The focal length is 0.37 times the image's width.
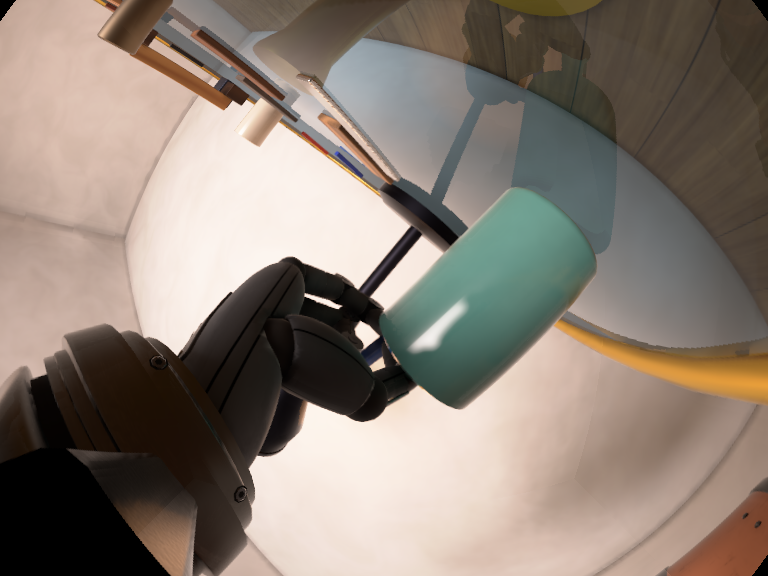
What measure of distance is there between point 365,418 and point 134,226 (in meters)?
3.381

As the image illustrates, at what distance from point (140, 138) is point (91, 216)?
100.2 cm

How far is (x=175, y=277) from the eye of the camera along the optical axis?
1.512 metres

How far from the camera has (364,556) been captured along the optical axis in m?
0.835

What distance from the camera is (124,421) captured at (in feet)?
0.084

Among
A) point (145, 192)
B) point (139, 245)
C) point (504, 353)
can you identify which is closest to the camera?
point (504, 353)

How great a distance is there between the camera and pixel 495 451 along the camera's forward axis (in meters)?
0.724

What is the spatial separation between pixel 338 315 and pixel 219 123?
7.165ft

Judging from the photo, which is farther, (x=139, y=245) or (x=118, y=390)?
(x=139, y=245)

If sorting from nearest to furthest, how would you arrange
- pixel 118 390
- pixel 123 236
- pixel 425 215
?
pixel 118 390, pixel 425 215, pixel 123 236

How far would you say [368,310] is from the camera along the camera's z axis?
152mm

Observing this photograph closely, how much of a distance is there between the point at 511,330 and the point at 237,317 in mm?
89

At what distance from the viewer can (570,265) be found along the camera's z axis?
8.5cm

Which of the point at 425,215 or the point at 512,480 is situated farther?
the point at 512,480

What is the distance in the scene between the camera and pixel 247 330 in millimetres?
69

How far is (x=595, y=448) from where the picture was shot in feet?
1.955

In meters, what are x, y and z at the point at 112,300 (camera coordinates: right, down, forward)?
(-2.385, 0.110, 1.655)

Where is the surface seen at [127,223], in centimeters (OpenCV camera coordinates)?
(-290.2, -73.0, 219.1)

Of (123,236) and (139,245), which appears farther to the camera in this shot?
(123,236)

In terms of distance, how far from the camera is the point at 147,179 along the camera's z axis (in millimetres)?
2103

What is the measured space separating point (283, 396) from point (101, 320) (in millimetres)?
2274

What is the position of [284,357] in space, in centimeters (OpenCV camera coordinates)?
(-2.8, 2.0, 7.5)
